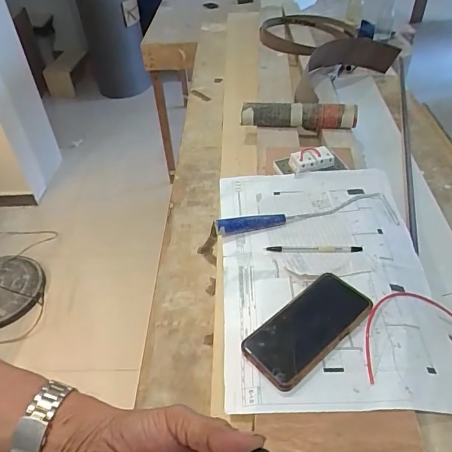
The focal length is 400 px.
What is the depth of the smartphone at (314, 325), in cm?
49.6
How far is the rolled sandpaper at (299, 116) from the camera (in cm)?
91.9
